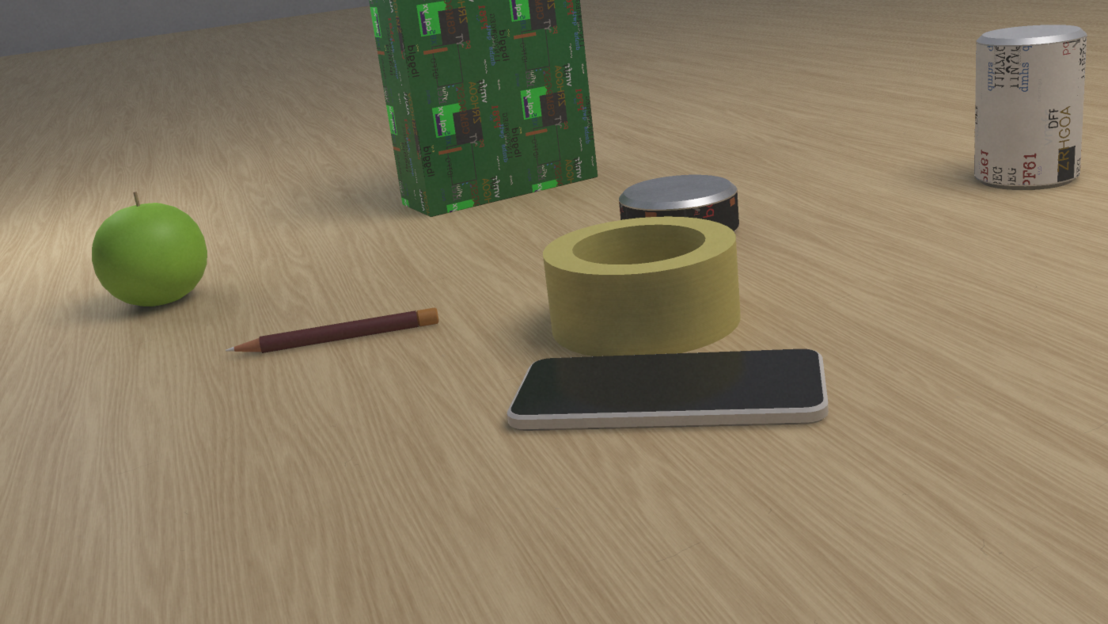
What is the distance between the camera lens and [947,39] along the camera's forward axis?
1.57 metres

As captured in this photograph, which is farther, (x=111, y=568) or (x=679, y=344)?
(x=679, y=344)

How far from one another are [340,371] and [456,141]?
0.36 m

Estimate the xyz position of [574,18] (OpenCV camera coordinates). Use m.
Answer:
(0.018, -0.255, 0.958)

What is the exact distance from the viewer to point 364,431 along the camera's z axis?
1.791ft

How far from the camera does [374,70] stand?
2.02 metres

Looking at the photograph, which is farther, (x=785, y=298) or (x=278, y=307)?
(x=278, y=307)

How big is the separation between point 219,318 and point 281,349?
97mm

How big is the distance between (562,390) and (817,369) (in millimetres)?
124

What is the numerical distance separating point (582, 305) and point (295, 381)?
0.17 m

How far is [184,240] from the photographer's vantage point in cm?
76.3

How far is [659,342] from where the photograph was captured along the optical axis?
1.937 feet

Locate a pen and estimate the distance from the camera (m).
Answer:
(339, 331), 0.670 m

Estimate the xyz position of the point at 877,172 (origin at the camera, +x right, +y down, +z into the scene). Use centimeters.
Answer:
(26.7, -11.5, 91.1)

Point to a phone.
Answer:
[672, 390]

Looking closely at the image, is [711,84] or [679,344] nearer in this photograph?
[679,344]

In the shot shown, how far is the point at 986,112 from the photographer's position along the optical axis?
81.2cm

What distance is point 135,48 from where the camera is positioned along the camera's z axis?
3.27m

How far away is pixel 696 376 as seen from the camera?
0.54m
